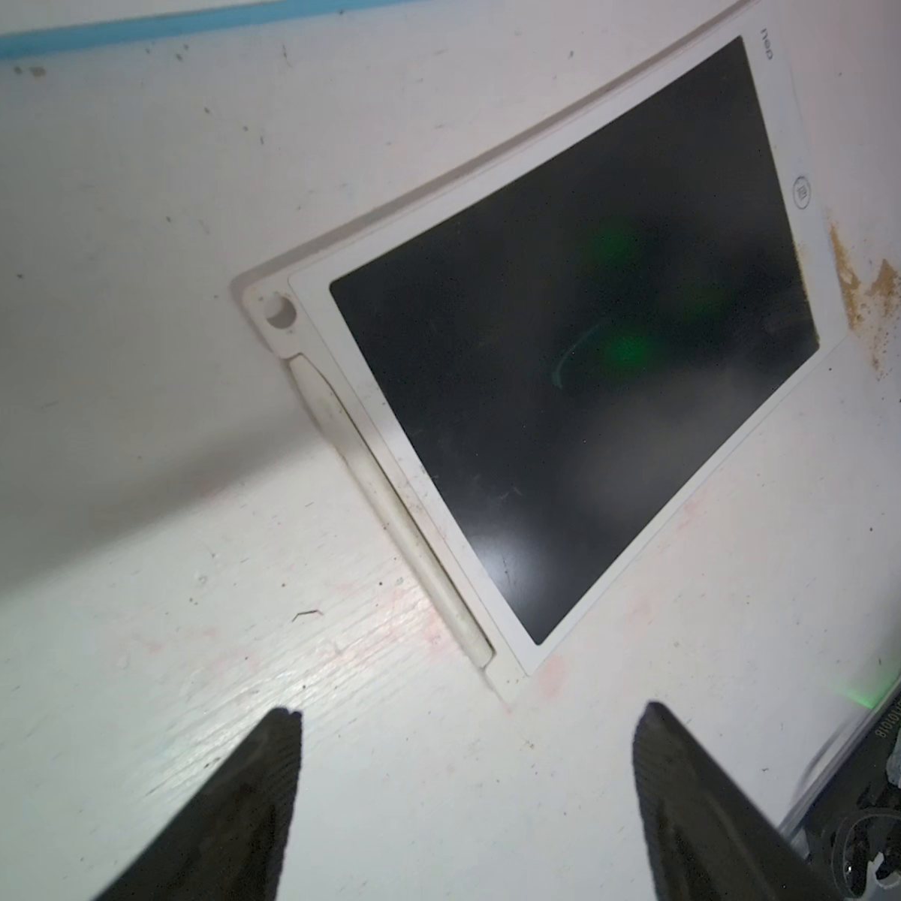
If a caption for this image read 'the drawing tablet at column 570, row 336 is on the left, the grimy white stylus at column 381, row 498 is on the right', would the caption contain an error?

Yes.

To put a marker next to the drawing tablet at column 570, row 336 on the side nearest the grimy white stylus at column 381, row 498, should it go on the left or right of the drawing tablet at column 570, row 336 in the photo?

Left.

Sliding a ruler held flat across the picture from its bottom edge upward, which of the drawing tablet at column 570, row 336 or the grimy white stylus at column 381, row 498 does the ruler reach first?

The grimy white stylus.

